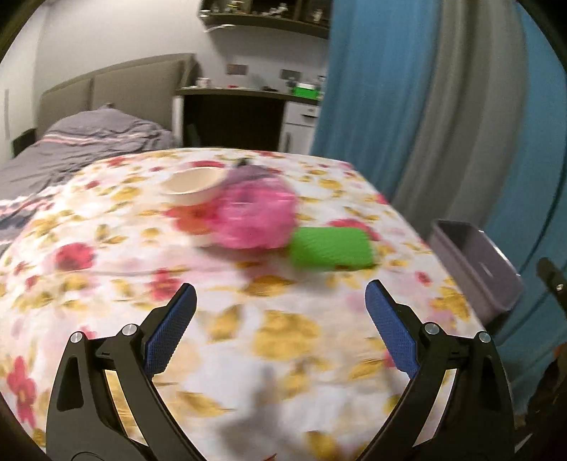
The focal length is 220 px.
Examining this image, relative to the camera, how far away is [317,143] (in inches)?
49.34

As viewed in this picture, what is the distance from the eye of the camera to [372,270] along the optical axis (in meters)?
0.270

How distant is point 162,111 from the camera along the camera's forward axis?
3.953ft

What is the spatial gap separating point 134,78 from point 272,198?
5.942 ft

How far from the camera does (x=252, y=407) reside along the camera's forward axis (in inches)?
4.89

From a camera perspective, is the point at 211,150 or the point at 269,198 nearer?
the point at 269,198

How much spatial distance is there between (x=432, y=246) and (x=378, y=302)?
0.322 meters

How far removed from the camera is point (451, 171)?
0.423m

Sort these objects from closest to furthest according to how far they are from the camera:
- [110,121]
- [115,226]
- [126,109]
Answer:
1. [115,226]
2. [110,121]
3. [126,109]

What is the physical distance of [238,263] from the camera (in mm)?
245

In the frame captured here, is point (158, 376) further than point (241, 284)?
No

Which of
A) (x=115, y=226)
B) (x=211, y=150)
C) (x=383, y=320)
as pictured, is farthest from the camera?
(x=211, y=150)

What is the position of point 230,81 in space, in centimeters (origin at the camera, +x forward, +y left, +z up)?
(145.4, 43.9, 123.4)

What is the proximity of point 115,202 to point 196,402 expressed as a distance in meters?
0.341

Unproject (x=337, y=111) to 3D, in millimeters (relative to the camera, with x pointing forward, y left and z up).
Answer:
(993, -284, 621)

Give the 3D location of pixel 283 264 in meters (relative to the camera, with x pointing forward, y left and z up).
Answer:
(0.257, 0.000, -0.040)

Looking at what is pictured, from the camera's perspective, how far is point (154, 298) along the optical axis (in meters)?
0.184

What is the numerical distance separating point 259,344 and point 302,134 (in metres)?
1.355

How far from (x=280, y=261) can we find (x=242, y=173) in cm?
11.5

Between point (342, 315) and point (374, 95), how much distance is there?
81.4cm

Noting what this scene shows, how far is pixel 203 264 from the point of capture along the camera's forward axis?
23.5 cm

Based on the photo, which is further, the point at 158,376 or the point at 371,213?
the point at 371,213

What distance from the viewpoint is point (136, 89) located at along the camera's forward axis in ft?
3.550
